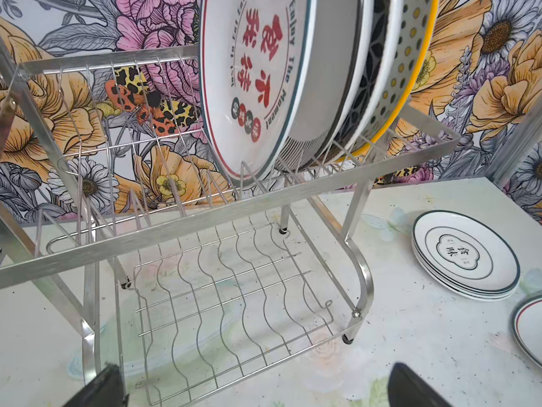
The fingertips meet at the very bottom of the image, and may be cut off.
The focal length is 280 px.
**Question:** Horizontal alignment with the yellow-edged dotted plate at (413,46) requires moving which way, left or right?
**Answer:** Right

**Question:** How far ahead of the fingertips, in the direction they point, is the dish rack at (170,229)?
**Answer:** Approximately 6.5 cm

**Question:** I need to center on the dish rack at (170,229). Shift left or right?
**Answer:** Left

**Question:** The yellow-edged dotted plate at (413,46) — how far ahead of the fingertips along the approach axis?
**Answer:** Approximately 12.7 cm

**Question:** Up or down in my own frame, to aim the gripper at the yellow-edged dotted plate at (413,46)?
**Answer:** Up

